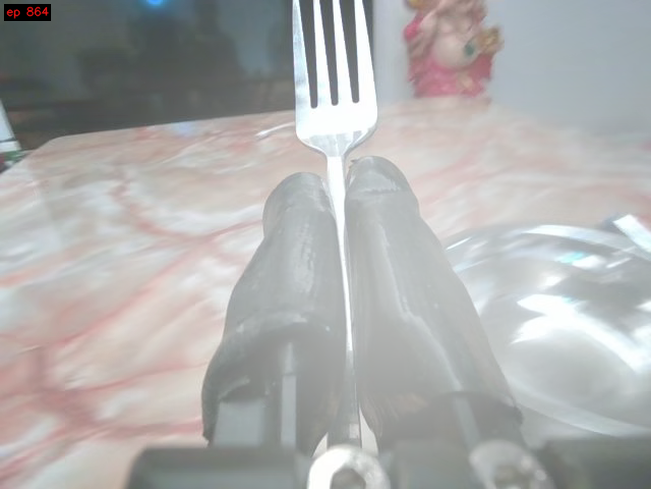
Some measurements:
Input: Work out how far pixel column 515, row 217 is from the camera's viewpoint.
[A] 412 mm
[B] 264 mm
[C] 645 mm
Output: [A] 412 mm
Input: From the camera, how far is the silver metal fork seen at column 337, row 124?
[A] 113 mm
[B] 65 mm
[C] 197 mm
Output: [A] 113 mm
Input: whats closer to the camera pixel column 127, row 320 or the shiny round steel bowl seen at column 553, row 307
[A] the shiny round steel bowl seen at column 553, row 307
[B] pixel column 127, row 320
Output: [A] the shiny round steel bowl seen at column 553, row 307
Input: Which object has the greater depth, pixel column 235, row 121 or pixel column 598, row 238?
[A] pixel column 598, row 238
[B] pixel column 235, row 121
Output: [B] pixel column 235, row 121
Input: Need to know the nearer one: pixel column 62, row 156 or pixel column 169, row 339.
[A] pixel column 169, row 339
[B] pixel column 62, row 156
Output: [A] pixel column 169, row 339
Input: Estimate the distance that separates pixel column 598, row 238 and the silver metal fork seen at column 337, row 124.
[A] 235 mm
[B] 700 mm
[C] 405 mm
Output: [A] 235 mm
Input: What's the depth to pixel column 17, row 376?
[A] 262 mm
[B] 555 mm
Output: [A] 262 mm
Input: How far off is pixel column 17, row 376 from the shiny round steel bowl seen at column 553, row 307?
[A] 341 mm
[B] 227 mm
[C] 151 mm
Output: [A] 341 mm
